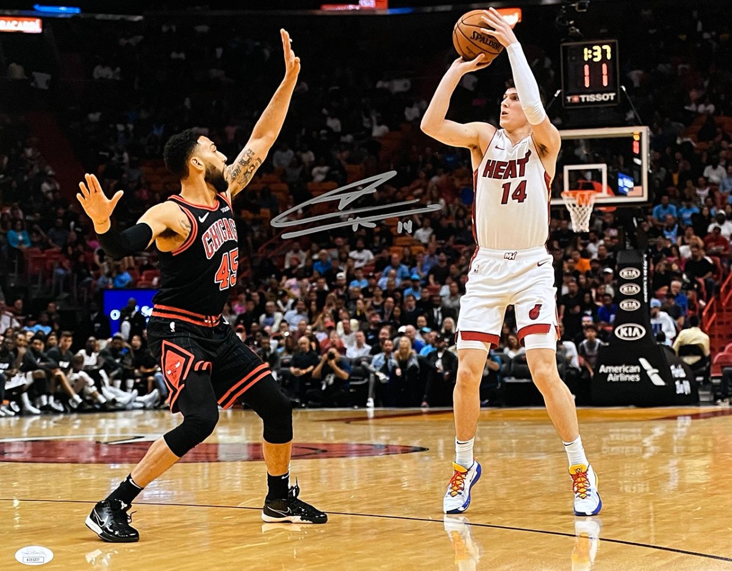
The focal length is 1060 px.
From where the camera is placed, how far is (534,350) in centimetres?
579

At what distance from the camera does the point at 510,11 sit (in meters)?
24.2

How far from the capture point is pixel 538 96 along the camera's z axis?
5.72 metres

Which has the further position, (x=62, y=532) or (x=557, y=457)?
(x=557, y=457)

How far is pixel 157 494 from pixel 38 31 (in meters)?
20.7

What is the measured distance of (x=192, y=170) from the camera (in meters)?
5.43

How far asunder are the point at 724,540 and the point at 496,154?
2432mm

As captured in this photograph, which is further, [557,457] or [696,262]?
[696,262]

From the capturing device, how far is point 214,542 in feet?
15.6

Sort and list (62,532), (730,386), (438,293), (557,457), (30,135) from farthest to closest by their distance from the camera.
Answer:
(30,135) > (438,293) > (730,386) > (557,457) > (62,532)

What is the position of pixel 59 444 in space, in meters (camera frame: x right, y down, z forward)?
(-3.03, 1.57, 10.49)

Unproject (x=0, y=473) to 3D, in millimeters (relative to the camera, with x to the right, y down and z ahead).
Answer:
(-2683, 1383, 7805)

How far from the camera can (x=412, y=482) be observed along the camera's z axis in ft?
22.4

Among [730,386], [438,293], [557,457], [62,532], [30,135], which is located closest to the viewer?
[62,532]

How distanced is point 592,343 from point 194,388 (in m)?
12.0

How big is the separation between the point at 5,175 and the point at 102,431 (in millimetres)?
12470

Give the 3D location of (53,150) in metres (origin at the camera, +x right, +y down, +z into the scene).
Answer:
(-7.19, -3.11, 24.44)

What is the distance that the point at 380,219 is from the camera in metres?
22.2

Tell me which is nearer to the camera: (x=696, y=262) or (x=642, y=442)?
(x=642, y=442)

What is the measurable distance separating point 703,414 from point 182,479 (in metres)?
7.84

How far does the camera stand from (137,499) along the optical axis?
625 cm

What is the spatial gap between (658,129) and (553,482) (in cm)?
1763

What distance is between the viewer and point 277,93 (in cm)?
605
